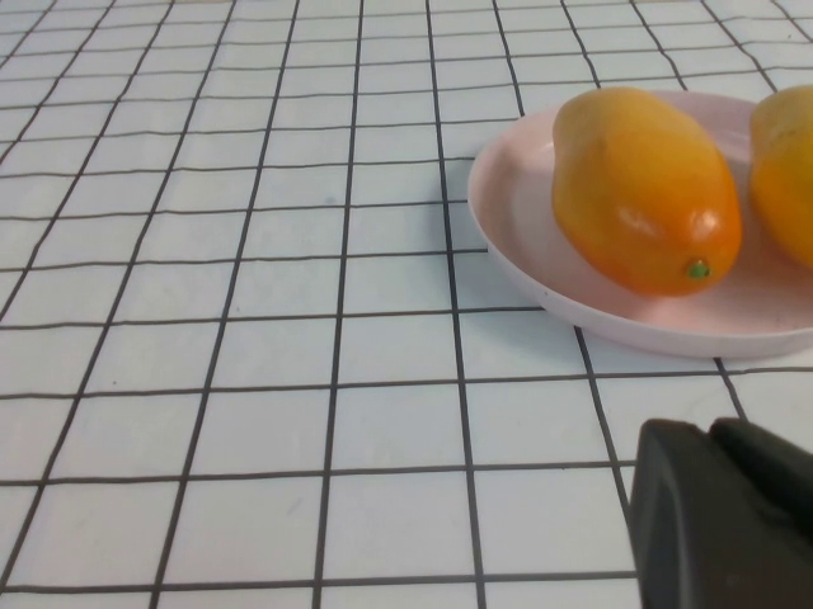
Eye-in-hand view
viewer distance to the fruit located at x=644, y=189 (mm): 284
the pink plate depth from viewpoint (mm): 310
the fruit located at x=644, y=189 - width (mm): 69
